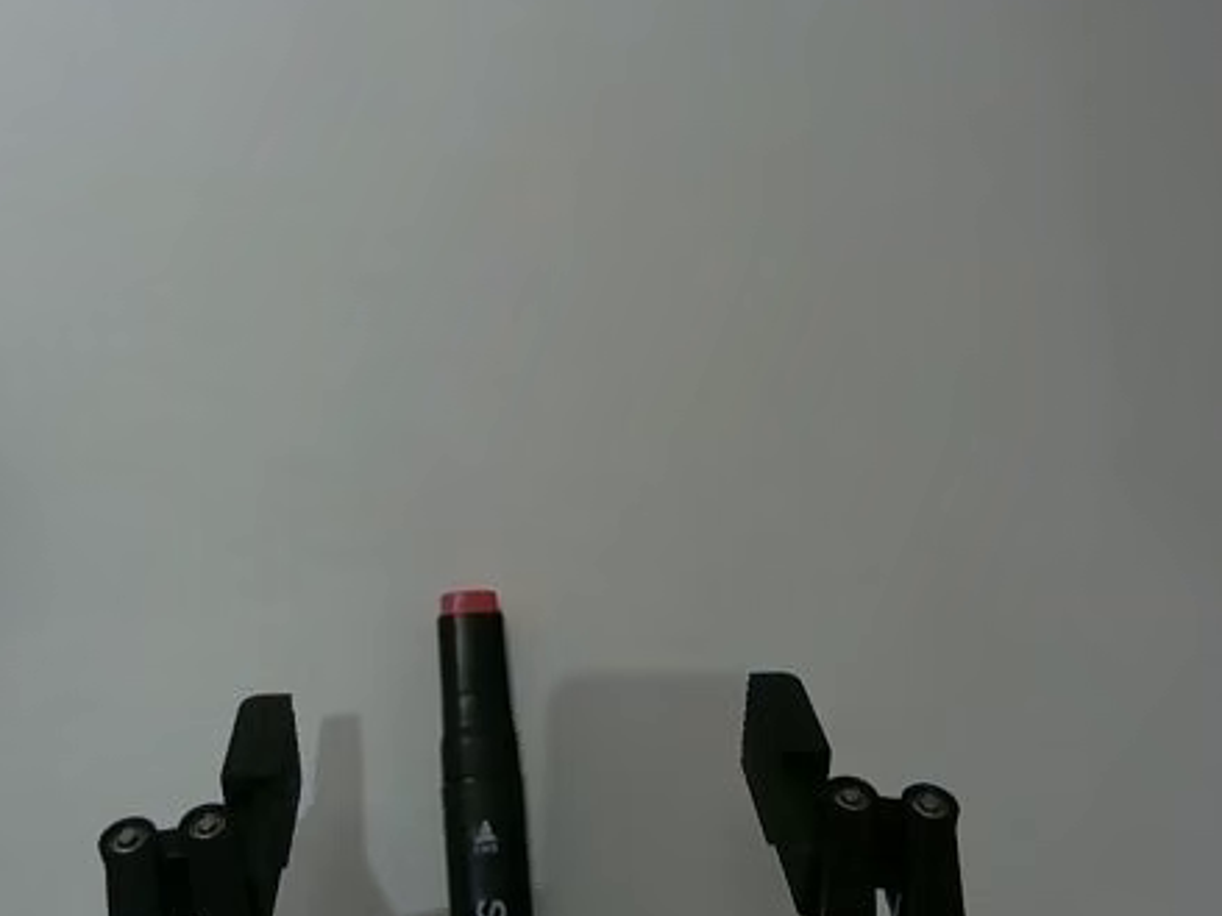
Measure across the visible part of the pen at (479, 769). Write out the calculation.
Real size ~ 1.8 cm
Endpoints: (439, 772), (523, 767)
Size in the image = sqrt((523 - 439)**2 + (772 - 767)**2) = 84 px
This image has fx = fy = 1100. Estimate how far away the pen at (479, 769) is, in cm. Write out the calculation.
Depth = focal length * real size / size in the image = 1100 * 1.8 / 84 = 23.6 cm
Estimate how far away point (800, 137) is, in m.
0.35
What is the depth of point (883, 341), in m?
0.32
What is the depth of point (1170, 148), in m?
0.36
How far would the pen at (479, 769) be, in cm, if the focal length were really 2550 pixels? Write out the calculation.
Depth = focal length * real size / size in the image = 2550 * 1.8 / 84 = 54.6 cm
